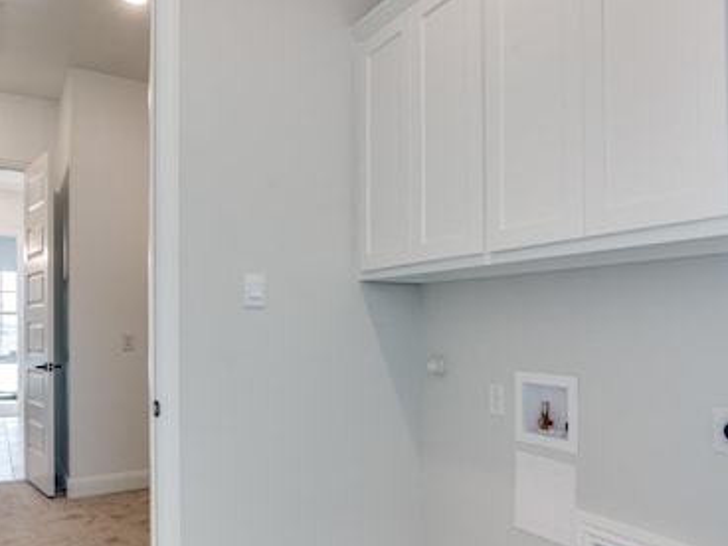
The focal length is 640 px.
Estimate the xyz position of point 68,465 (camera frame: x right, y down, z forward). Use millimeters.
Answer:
(-2038, 1353, 4582)

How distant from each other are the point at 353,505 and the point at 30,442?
359cm

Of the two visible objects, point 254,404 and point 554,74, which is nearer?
point 554,74

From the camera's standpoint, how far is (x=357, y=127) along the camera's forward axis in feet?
8.66

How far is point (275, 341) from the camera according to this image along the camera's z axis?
2430mm

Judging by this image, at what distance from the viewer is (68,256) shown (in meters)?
4.75

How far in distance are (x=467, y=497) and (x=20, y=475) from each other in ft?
14.3

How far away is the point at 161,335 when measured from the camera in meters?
2.23

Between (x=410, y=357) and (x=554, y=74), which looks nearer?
(x=554, y=74)

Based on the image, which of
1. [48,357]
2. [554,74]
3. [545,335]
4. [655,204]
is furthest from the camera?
[48,357]

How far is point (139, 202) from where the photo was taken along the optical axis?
4947 mm

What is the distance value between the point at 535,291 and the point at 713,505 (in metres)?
0.87

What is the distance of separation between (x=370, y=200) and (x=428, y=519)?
1351mm

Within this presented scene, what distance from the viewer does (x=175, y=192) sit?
229 centimetres

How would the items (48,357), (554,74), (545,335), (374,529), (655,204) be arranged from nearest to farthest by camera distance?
(655,204) → (554,74) → (545,335) → (374,529) → (48,357)

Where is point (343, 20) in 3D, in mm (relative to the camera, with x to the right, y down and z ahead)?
(-72, -1006, 2690)

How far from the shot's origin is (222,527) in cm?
228

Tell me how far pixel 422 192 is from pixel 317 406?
0.92 metres

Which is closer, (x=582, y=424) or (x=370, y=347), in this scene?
(x=582, y=424)

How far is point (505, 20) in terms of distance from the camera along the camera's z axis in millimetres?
1894

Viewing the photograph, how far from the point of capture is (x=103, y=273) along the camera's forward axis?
482 centimetres

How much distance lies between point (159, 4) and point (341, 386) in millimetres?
1498

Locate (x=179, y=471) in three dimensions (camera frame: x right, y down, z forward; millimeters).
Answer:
(-624, 682, 2207)
